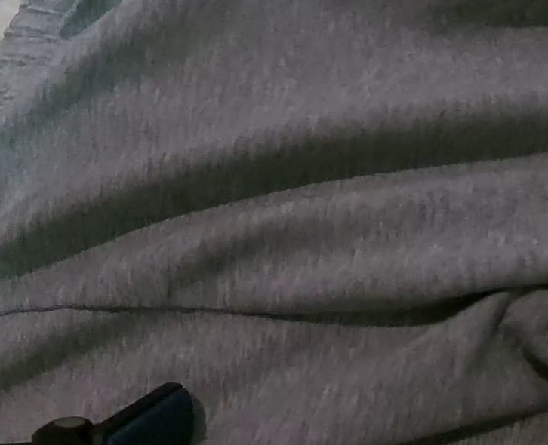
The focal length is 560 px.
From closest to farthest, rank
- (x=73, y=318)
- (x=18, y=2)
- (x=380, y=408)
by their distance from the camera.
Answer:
(x=380, y=408)
(x=73, y=318)
(x=18, y=2)

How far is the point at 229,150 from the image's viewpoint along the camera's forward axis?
14.4 cm

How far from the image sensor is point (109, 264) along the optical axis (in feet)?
0.49

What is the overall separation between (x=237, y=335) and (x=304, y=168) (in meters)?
0.04

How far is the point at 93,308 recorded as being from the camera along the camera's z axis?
0.486ft

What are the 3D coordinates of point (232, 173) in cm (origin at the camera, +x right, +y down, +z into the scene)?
(-1.1, -1.3, 14.5)

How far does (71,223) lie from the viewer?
153 millimetres

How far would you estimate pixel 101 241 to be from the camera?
0.506ft

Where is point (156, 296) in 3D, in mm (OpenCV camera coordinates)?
(-31, 19, 144)

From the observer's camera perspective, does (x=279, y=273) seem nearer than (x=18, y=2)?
Yes

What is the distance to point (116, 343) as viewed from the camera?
0.15 m

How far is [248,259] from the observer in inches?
5.54

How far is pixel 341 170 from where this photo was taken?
142 millimetres

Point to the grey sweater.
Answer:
(417,129)

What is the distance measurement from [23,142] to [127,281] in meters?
0.07

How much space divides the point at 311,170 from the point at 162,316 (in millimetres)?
54

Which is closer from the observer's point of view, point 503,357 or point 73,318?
point 503,357

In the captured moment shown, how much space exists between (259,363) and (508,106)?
0.292 feet
